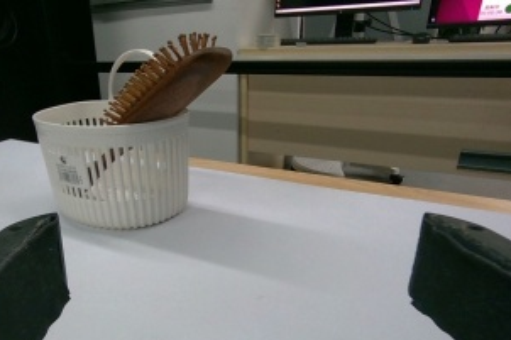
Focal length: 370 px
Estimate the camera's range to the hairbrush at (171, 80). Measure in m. 0.284 m.
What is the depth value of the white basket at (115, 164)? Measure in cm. 31.5 cm.
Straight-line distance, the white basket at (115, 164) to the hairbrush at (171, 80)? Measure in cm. 8.6 cm.
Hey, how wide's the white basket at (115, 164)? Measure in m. 0.132 m.
